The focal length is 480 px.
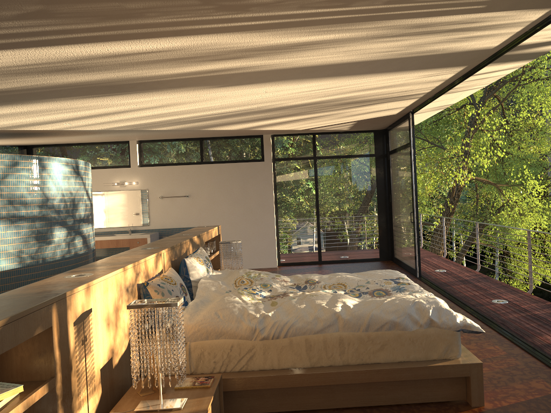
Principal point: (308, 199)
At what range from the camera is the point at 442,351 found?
2.97 m

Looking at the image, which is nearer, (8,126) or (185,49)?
(185,49)

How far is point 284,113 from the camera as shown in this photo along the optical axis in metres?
4.94

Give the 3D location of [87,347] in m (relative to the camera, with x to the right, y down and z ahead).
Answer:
(-1.04, 0.69, 2.23)

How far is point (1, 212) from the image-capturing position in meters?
3.30

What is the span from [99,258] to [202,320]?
21.5 ft

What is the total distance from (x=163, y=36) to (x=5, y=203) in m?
2.00

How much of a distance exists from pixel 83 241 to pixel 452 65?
3.57 meters

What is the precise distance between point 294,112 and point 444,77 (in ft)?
5.14

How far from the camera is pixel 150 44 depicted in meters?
2.26

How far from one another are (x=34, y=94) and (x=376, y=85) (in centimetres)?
288

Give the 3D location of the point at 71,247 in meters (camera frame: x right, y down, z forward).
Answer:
(-1.93, 0.39, 3.86)

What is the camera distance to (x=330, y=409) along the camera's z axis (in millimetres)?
2959

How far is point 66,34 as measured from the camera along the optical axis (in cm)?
195

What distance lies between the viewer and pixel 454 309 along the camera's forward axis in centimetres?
522

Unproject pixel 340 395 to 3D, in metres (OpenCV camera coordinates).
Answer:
(0.20, 1.22, 2.95)

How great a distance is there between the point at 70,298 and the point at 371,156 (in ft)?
24.1

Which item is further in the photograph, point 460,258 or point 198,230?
point 460,258

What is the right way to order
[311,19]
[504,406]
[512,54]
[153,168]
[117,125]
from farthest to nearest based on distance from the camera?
[153,168] → [512,54] → [117,125] → [504,406] → [311,19]

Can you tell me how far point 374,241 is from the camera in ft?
29.6

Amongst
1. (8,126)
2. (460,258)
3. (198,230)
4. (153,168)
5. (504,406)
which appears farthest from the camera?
(460,258)

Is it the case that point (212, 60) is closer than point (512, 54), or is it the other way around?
point (212, 60)

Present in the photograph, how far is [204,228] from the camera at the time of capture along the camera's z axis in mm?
5893
